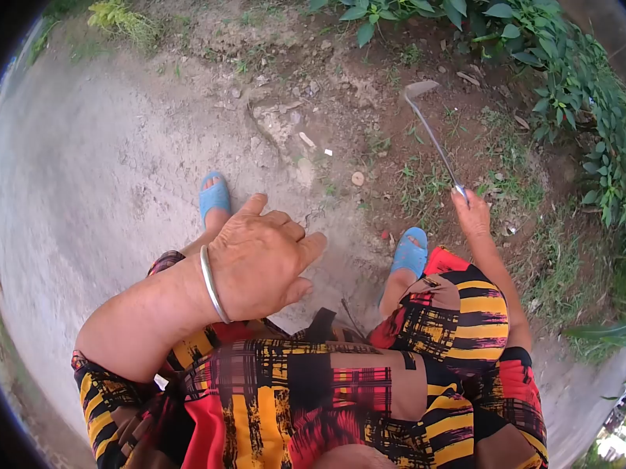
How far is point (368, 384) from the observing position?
182mm

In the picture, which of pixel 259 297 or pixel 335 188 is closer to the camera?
pixel 259 297

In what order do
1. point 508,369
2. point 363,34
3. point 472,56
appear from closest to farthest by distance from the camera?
point 508,369, point 363,34, point 472,56

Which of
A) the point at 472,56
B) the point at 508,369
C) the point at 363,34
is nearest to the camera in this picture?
the point at 508,369

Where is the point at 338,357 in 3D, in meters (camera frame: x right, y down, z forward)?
(0.023, 0.119, 0.210)

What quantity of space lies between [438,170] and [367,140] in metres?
0.20

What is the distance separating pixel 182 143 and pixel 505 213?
951 millimetres

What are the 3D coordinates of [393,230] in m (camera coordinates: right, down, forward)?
(0.210, -0.011, 0.611)

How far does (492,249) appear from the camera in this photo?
1.130 ft

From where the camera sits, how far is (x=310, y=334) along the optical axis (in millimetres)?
346

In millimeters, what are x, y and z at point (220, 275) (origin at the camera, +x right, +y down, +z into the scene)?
(-68, 30, 166)

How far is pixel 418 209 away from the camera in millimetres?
578

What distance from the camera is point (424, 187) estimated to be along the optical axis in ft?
1.82

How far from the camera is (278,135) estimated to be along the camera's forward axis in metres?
0.60

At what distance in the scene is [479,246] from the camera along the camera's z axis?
13.83 inches

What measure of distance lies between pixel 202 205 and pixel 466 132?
69.6cm

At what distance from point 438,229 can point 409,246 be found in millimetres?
110

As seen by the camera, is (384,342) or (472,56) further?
(472,56)

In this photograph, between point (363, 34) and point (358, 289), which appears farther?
point (358, 289)

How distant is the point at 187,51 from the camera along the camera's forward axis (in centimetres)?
53.9

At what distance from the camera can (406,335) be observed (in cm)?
25.9

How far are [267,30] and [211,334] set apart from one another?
690 mm

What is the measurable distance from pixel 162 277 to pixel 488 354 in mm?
316
